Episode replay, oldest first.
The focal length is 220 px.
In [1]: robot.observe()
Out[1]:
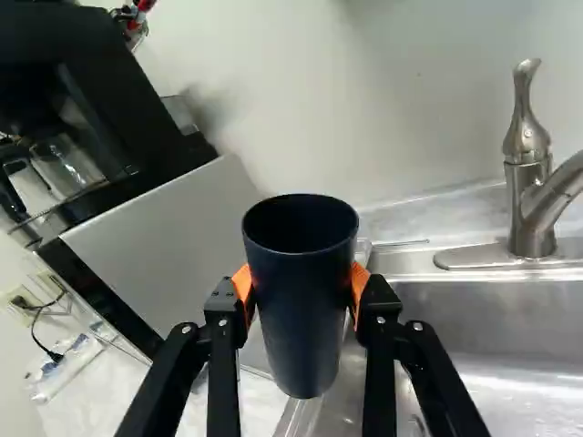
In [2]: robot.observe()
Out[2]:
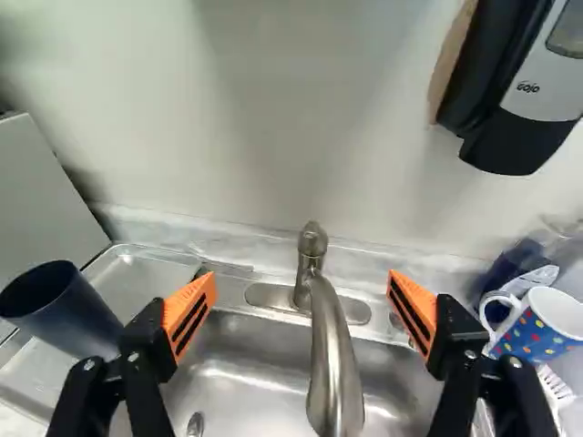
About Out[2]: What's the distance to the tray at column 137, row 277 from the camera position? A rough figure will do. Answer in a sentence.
I'd say 49 cm.
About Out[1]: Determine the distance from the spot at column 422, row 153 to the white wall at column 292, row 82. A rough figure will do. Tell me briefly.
roughly 29 cm
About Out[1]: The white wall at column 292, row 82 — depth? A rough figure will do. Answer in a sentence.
It's 44 cm away.
